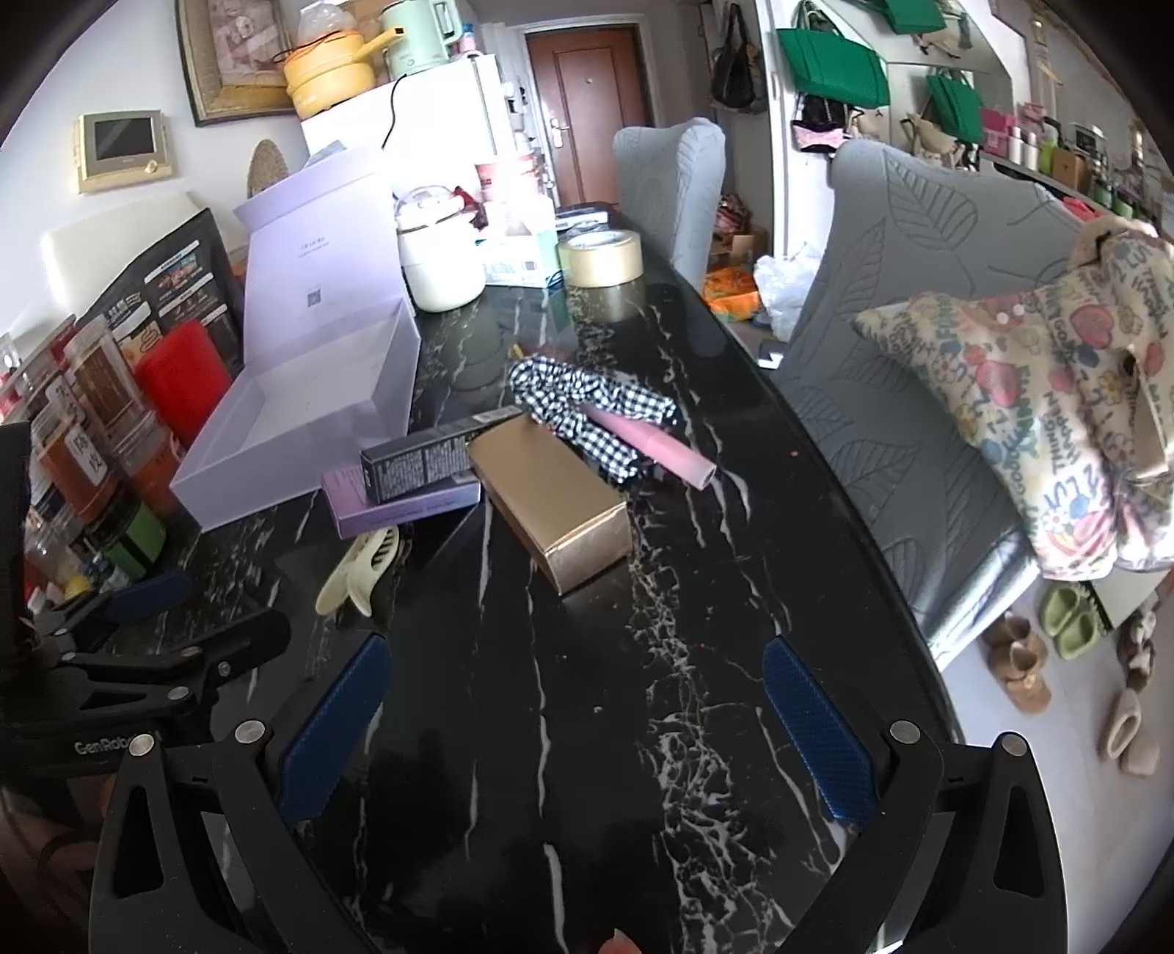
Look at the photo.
<question>Ignore everything else; how wide is the gold box at (569, 518)? Roughly is fine.</question>
<answer>48 mm</answer>
<question>What's the camera's distance to the gold box at (569, 518)? Roughly is fine.</question>
<answer>204 mm</answer>
<question>Give the depth of the pink tube relative to the camera. Roughly is fine.</question>
<answer>243 mm</answer>
